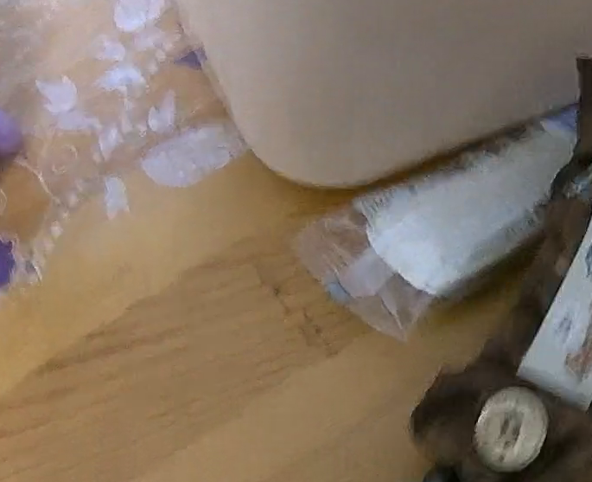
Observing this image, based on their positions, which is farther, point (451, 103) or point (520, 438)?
point (451, 103)

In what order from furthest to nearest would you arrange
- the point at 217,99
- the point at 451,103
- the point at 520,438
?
the point at 217,99
the point at 451,103
the point at 520,438

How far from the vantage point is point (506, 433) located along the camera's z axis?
119 millimetres

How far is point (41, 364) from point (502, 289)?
0.14 meters

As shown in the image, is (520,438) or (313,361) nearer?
(520,438)

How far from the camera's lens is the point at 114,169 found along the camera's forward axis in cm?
21.9

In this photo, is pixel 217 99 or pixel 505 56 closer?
pixel 505 56

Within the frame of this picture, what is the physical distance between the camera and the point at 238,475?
0.528ft

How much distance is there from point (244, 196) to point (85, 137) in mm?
75

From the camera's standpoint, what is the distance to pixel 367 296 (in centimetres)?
17.7

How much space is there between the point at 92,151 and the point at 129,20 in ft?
0.23

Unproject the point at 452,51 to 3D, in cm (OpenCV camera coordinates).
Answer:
(3.5, -4.6, 14.6)

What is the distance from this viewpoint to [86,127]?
23.2cm

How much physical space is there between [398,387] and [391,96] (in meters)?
0.07

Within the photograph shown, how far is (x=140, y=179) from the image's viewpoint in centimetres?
21.4

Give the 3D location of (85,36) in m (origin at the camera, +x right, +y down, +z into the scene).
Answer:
(-0.095, -0.090, 0.261)

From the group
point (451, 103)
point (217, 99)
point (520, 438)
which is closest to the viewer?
point (520, 438)

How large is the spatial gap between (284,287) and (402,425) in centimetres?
5.2

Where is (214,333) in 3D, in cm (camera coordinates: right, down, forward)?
(-2.3, 2.5, 18.1)

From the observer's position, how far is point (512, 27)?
0.471 ft

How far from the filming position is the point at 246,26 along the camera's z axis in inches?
5.14

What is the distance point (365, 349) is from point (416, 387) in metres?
0.02

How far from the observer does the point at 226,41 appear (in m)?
0.14
